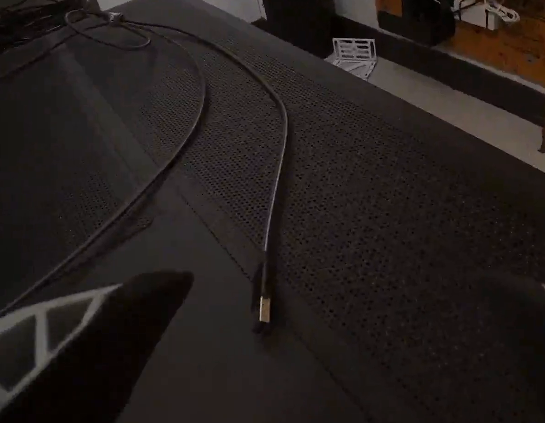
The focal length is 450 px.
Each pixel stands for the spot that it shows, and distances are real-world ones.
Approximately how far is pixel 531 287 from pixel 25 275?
0.821 ft

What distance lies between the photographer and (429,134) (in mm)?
263

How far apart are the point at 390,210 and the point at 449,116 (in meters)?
1.20

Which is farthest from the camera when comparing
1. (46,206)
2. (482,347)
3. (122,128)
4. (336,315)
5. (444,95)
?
(444,95)

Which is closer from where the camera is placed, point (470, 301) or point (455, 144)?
point (470, 301)

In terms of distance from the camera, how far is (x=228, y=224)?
0.25 meters

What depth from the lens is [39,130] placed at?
0.36 metres

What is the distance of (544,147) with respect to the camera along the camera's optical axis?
111.1 centimetres

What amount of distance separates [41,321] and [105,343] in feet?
0.04

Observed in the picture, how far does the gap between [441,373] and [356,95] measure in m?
0.20

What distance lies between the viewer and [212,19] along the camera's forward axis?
45.2 cm

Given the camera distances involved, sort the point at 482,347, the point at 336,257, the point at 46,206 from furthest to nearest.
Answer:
the point at 46,206, the point at 336,257, the point at 482,347

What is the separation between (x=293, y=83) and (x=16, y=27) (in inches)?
50.10

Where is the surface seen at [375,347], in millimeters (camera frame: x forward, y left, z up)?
(181, -41, -56)

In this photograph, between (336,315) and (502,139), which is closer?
(336,315)

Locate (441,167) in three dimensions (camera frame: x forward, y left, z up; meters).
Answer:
(0.242, -0.095, 0.024)

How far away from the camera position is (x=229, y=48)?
15.57 inches

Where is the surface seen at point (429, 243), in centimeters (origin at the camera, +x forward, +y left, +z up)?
(20.9, -7.5, -1.7)

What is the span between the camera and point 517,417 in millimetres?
149

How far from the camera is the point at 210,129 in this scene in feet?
1.03

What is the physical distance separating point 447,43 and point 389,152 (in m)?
1.22

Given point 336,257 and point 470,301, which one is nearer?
point 470,301

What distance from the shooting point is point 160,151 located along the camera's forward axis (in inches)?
11.99
